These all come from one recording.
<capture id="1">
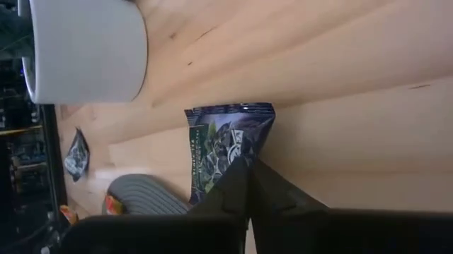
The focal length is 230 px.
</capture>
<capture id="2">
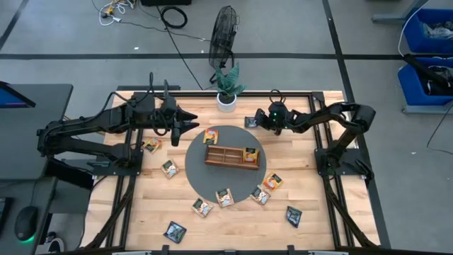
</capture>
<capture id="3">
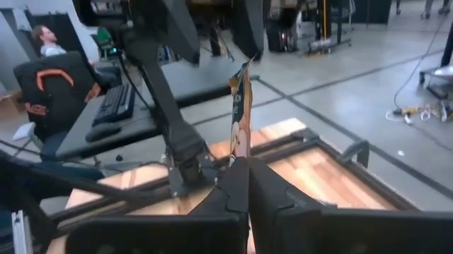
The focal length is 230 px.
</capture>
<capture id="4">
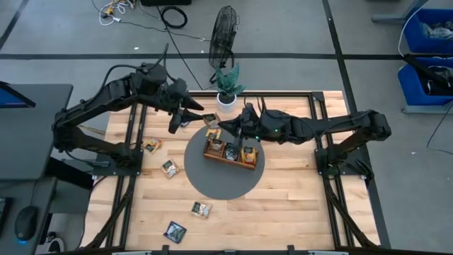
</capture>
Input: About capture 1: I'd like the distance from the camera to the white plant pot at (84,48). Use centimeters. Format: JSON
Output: {"value_cm": 16.0}
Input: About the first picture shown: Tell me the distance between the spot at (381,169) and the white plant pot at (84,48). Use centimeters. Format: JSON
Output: {"value_cm": 18.7}
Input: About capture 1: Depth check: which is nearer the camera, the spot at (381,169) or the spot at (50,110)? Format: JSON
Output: {"value": "spot at (381,169)"}
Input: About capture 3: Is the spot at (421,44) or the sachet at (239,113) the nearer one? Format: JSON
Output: {"value": "sachet at (239,113)"}
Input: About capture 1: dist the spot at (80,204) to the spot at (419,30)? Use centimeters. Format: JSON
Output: {"value_cm": 50.6}
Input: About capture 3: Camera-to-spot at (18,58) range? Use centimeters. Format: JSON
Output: {"value_cm": 406.8}
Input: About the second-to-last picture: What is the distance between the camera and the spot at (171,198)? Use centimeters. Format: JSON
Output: {"value_cm": 58.4}
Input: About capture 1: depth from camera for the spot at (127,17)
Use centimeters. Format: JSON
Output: {"value_cm": 18.1}
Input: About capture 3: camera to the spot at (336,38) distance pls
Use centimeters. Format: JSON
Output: {"value_cm": 471.3}
